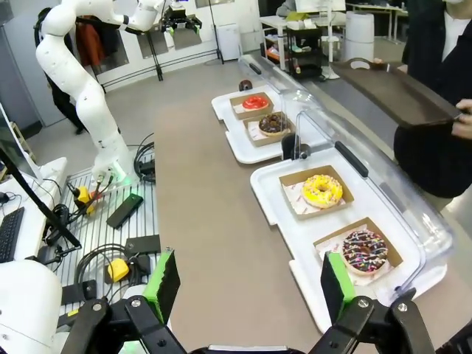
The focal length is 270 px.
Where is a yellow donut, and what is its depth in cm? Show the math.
Pixel: (321, 191)
Opposite edges: (304, 182), (339, 200)
Span in the image = sqrt((339 - 304)**2 + (200 - 182)**2) = 39 px
Real span ~ 9.3 cm
Distance from the camera = focal length * real span / span in the image = 270 * 9.3 / 39 = 64.4 cm
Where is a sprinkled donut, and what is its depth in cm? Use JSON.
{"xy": [364, 248], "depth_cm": 47.3}
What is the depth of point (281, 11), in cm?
291.9
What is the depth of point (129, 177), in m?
1.00
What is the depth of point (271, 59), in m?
3.39
